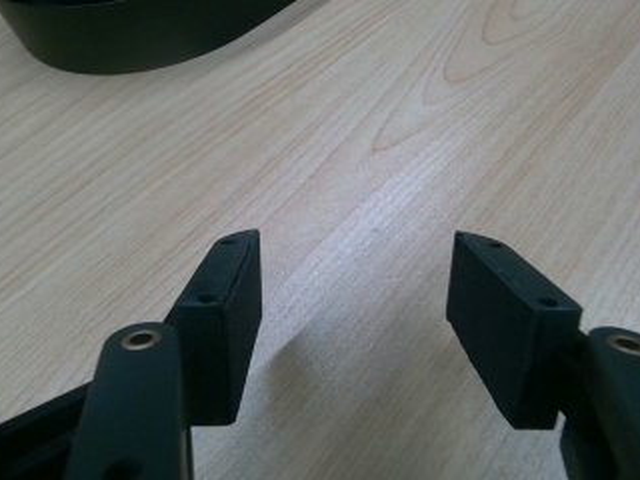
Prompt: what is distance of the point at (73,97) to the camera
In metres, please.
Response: 0.186 m.

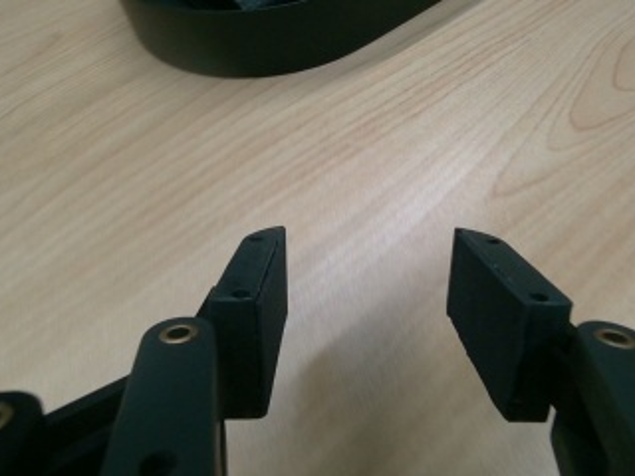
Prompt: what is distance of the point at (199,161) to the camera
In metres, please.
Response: 0.167 m.

